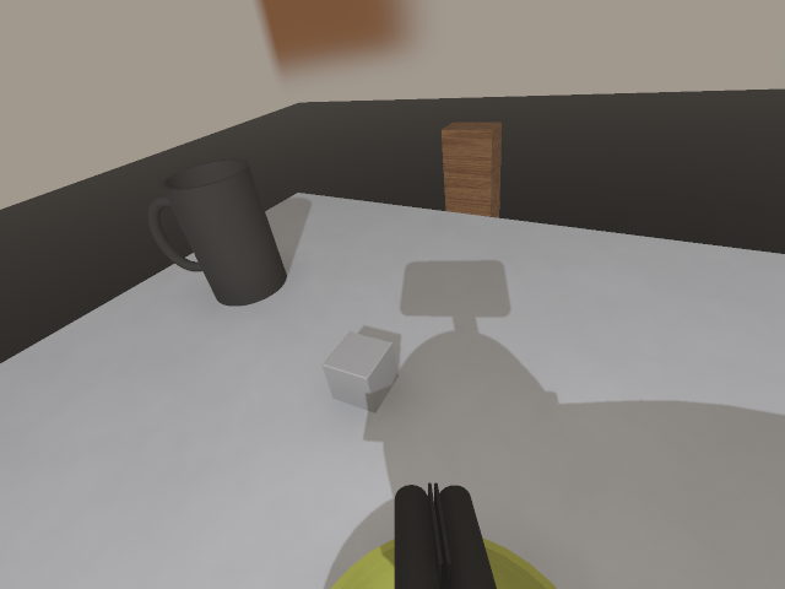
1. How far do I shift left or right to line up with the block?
Probably 29mm to the left.
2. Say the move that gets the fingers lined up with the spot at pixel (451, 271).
Approximately 44mm to the right and 30mm up.
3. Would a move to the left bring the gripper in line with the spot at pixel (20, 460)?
yes
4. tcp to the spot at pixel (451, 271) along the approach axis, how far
Roughly 280mm.
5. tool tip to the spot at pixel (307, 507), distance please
135mm.
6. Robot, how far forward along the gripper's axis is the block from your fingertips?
Close to 137mm.
